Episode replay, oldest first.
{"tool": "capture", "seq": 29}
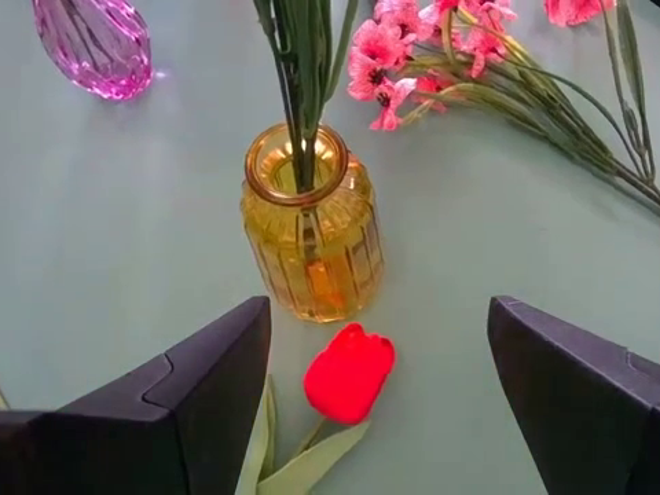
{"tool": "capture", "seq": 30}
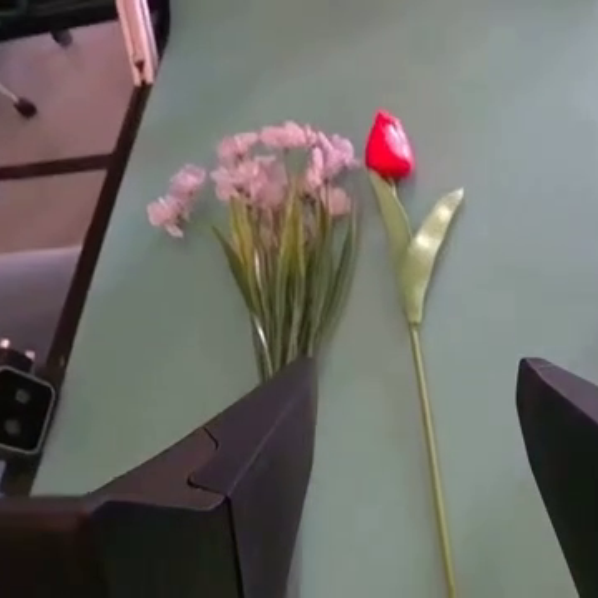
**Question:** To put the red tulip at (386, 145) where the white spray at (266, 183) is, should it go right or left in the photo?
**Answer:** left

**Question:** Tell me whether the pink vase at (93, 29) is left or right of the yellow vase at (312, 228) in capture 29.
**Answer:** left

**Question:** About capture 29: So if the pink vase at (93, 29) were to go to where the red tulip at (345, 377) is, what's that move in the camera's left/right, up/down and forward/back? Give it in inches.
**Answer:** right by 6.0, down by 7.7 and back by 2.0

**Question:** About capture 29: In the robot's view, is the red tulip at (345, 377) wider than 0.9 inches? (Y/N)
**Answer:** Y

